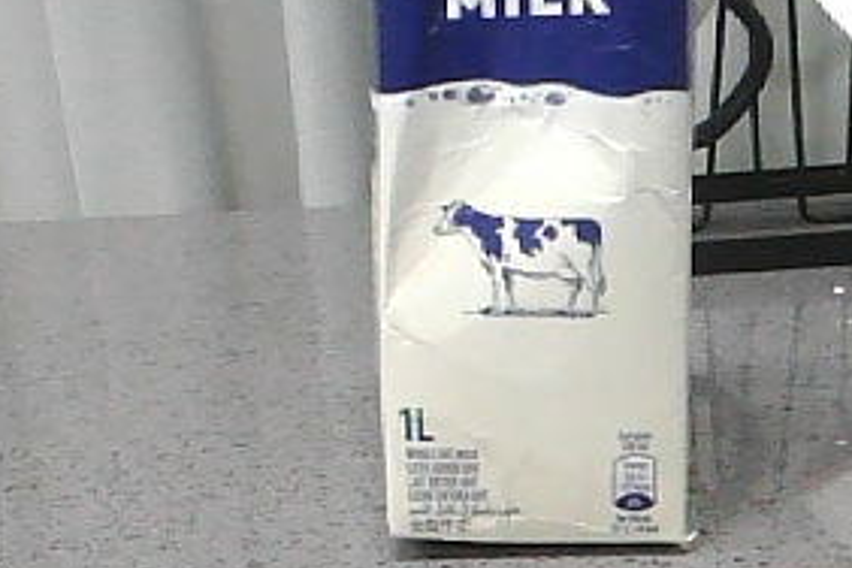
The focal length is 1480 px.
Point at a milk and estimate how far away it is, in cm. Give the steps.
Location: (536, 176)
Edge pixels: (376, 178), (687, 178)
Size in the image = 687 - 376 = 311 px
Physical size: about 7.0 cm
Depth = focal length * physical size / size in the image = 1480 * 7.0 / 311 = 33.3 cm
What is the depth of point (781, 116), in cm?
75.5
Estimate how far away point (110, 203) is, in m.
0.795
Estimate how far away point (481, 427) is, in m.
0.355
